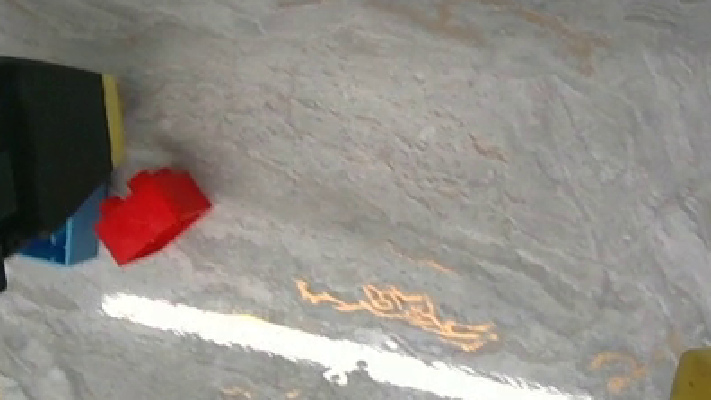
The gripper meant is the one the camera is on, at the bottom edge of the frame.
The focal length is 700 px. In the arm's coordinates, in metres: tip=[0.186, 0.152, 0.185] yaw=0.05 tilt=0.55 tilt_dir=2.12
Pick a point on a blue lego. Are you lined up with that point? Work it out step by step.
Blue lego: at (70, 244)
Spot straight below the gripper: (465, 232)
Offset right in the image: about -0.148 m
Offset up in the image: about -0.003 m
Image right, in the arm's axes = (cos(yaw), sin(yaw)) = (cos(0.05), sin(0.05)) = (0.999, 0.050)
Image up, in the arm's axes = (-sin(yaw), cos(yaw)) = (-0.050, 0.999)
Move = offset right * image right + offset up * image up = -0.148 * (0.999, 0.050) + (-0.003) * (-0.050, 0.999) = (-0.148, -0.010) m
New position = tip + move = (0.186, 0.152) + (-0.148, -0.010) = (0.038, 0.142) m
Distance to move = sqrt((-0.148)^2 + (-0.010)^2) = 0.148 m
Lined up (within 0.02 m)? 0.148 >= 0.02, so no
